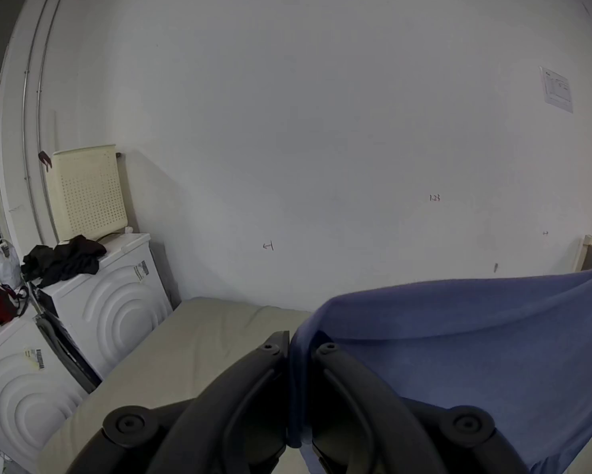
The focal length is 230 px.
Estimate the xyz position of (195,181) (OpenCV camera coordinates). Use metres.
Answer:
(-0.443, -0.244, 0.921)

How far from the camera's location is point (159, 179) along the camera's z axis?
3.193ft

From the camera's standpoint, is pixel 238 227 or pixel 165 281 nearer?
pixel 238 227

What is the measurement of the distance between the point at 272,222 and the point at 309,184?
21.3cm

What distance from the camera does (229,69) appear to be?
707 millimetres

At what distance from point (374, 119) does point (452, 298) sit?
694 millimetres

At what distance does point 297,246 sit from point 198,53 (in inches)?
37.23

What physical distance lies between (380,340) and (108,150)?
4.420 ft

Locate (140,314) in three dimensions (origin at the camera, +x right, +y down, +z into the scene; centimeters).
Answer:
(-74.0, 36.8, 87.7)

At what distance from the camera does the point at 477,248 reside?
708 millimetres

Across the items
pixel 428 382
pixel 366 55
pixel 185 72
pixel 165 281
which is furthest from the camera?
pixel 165 281

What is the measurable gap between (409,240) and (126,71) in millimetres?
1653

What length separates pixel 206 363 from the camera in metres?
0.662

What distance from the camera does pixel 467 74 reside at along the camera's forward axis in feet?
1.644

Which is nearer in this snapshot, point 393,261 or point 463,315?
point 463,315

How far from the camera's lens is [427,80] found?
1.840ft

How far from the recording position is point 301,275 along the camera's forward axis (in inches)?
37.24

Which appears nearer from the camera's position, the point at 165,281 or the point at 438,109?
the point at 438,109

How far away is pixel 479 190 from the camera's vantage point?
2.093ft

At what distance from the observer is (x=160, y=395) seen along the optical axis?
517mm

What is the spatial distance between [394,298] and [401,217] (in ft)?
2.280

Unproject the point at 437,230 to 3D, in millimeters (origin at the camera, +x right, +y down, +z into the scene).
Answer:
(521, -23, 734)

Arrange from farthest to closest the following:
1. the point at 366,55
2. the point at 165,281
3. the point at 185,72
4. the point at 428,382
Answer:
the point at 165,281, the point at 185,72, the point at 366,55, the point at 428,382
